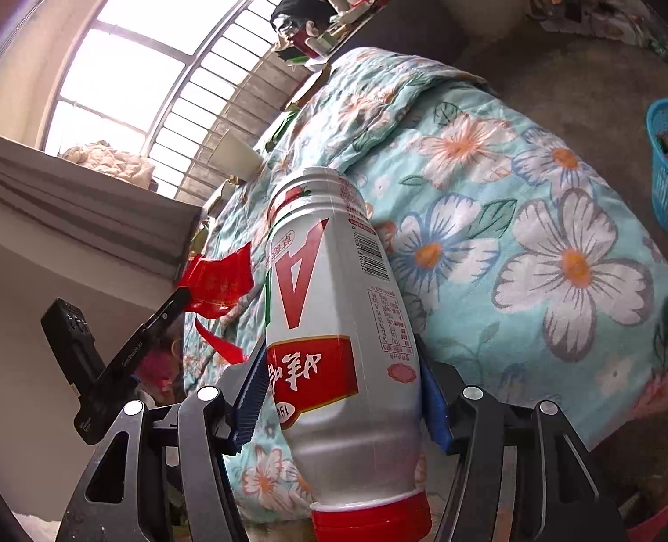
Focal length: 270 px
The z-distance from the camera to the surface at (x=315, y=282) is 4 in.
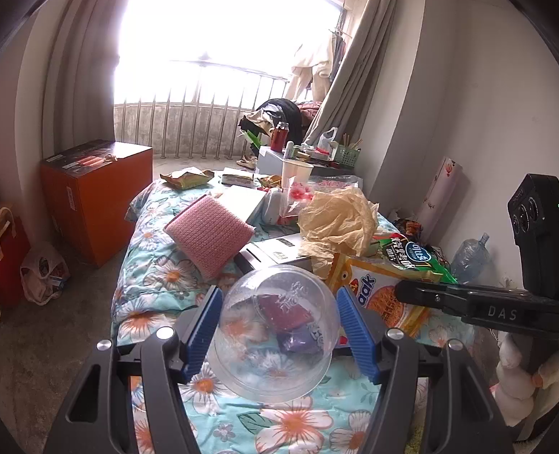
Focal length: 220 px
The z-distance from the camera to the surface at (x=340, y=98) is 53 in.
